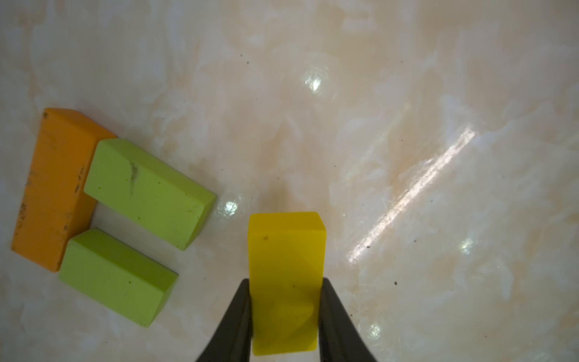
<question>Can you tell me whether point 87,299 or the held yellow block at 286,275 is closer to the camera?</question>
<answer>The held yellow block at 286,275 is the nearer one.</answer>
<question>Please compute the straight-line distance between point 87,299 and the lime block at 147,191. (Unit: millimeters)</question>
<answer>Just about 107 millimeters.</answer>
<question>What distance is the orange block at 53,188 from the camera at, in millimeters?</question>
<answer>That's 108 millimeters.</answer>
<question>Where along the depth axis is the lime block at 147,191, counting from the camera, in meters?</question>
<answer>It's roughly 0.103 meters from the lens.</answer>
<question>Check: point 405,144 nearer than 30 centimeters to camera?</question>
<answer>yep</answer>
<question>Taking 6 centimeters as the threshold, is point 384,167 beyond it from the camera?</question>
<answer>yep</answer>
